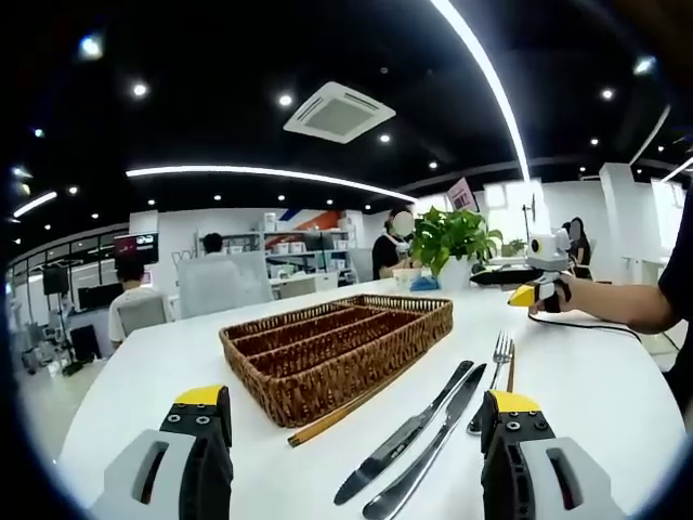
the brown stick at (337, 418) distance from lens (millimeters) ... 181
foreground pick, the spot at pixel (450, 362) vs the spot at pixel (264, 308) ... spot at pixel (450, 362)
farther from viewpoint the spot at pixel (514, 226) vs the spot at pixel (405, 361) ... spot at pixel (514, 226)
further back: the fork at (500, 353) or the spot at pixel (433, 137) ... spot at pixel (433, 137)
sensor-to-spot at pixel (514, 186) distance (millimeters) ... 3591
3D distance between the fork at (500, 353) and the brown stick at (337, 418) (millimeters) ... 226
camera range to the spot at pixel (316, 199) (millimeters) ... 4842
